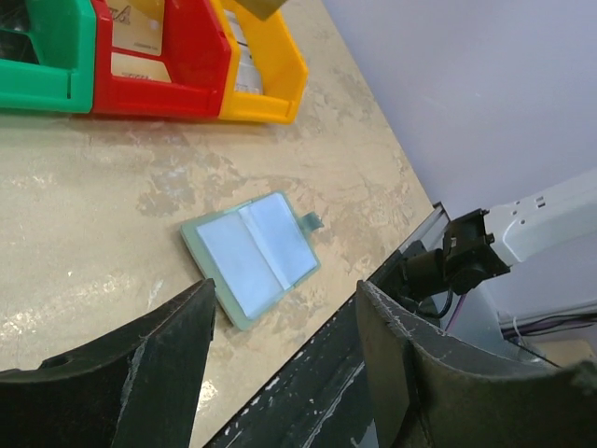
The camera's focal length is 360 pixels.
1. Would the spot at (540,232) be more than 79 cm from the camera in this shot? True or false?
False
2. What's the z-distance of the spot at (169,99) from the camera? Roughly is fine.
31 cm or so.
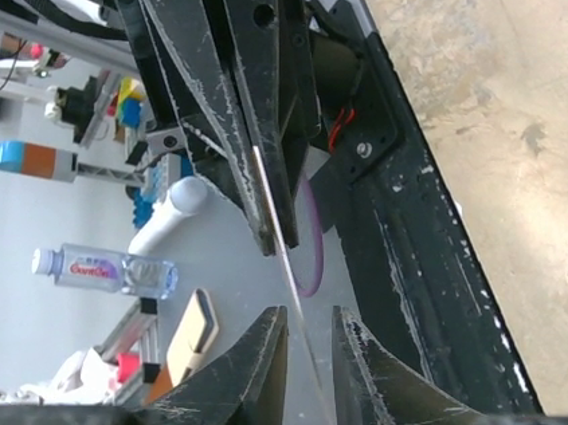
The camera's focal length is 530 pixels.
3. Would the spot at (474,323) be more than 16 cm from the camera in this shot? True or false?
True
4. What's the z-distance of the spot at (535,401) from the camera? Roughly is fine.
29 cm or so.
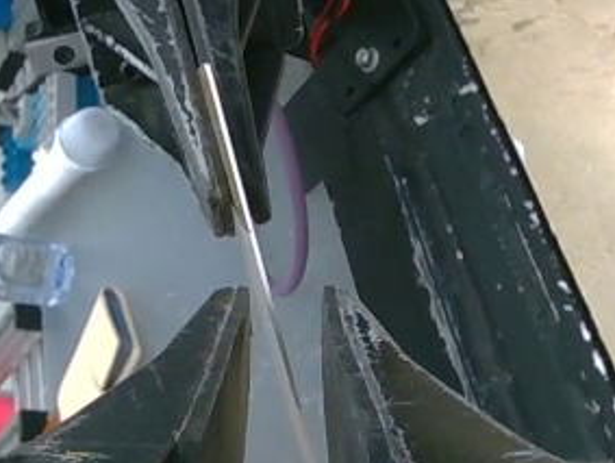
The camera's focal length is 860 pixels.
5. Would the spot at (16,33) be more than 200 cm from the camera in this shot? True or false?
False
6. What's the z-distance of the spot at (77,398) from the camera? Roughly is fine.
65 cm or so.
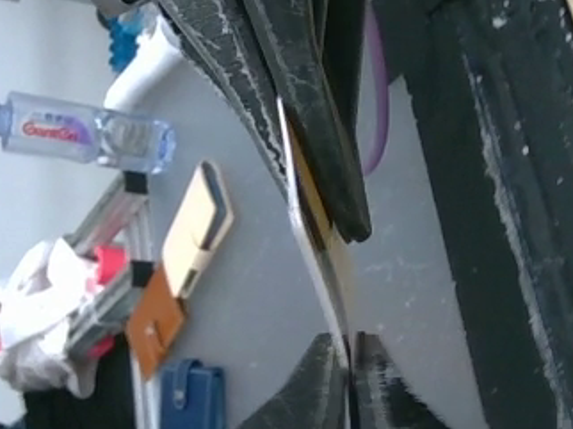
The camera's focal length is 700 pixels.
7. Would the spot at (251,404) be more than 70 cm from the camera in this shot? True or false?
False
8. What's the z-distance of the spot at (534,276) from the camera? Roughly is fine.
34 cm or so.
